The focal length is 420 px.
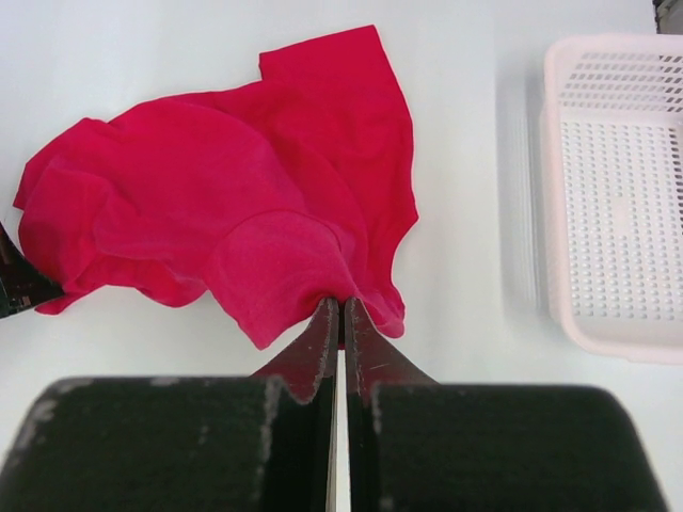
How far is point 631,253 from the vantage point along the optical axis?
1.646ft

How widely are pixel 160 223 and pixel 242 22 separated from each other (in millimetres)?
319

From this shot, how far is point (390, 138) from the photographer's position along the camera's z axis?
51.5 centimetres

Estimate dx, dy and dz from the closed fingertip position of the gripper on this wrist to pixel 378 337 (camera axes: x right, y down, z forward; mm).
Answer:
(9, 3, -46)

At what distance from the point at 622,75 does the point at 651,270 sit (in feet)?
0.770

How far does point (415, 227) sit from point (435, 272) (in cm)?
6.0

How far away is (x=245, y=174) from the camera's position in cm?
48.1

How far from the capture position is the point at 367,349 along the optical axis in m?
0.096

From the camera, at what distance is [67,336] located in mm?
488

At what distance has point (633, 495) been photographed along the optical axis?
0.029 metres

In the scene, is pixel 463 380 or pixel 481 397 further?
pixel 463 380

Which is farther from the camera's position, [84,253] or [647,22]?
[647,22]

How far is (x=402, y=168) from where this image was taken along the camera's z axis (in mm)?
509

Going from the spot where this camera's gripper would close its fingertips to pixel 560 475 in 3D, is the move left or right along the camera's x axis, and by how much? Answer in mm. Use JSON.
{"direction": "right", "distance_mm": 17}

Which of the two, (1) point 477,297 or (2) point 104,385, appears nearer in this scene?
(2) point 104,385

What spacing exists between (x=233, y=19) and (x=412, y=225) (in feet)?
1.280

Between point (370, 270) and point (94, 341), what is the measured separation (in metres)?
0.336

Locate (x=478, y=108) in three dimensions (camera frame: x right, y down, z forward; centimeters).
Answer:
(17.4, -20.0, 54.8)

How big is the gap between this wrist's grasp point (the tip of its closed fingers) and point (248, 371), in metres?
0.365

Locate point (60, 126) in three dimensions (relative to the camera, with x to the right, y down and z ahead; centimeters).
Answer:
(-38.0, -17.7, 54.8)

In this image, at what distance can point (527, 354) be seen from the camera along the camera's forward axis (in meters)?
0.481

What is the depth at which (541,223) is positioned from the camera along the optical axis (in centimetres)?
51.4

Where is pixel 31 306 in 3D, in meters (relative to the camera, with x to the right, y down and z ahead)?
(-0.332, 0.050, 0.434)

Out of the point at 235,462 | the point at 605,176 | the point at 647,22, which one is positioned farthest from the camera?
the point at 647,22

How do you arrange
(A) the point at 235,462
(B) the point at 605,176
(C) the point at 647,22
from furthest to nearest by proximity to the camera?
(C) the point at 647,22, (B) the point at 605,176, (A) the point at 235,462

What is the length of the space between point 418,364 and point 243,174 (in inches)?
11.71

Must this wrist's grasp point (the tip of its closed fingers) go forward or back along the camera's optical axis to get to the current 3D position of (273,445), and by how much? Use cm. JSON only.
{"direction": "back", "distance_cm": 11.2}
